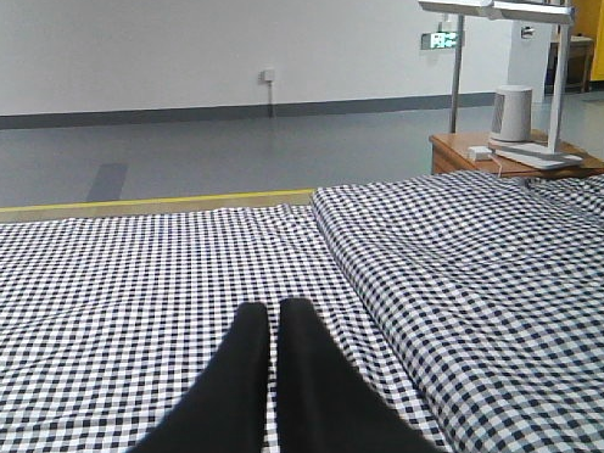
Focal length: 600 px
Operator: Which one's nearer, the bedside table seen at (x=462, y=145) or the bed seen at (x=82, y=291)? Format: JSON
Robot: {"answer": "bed"}
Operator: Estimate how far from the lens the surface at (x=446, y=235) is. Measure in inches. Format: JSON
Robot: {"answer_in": 46.1}
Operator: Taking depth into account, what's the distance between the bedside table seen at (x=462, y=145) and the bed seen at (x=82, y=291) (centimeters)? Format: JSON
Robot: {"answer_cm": 135.3}
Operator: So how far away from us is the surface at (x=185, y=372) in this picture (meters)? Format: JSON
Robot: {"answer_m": 0.889}
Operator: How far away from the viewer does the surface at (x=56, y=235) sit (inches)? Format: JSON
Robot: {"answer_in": 53.1}
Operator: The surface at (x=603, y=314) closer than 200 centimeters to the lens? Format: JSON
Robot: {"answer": true}
